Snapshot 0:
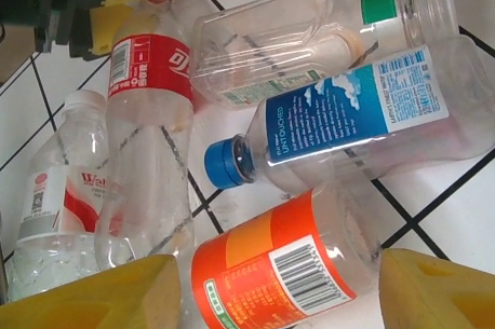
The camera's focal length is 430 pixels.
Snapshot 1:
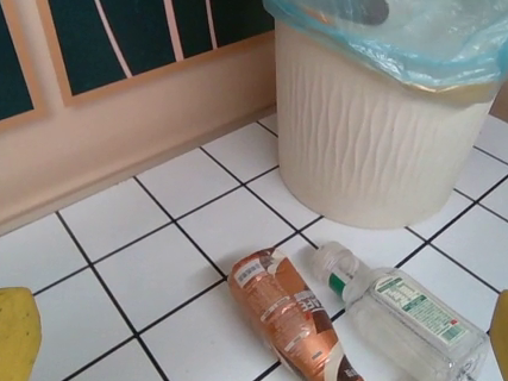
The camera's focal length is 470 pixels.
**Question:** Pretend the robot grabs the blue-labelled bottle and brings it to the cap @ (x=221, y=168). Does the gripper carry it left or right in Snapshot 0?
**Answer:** left

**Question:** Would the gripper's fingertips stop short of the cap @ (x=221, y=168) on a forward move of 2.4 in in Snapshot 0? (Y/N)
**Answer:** Y.

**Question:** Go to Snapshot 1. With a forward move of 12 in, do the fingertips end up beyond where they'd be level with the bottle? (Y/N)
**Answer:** Y.

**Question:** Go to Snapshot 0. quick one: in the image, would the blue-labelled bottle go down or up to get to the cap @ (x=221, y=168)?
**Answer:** down

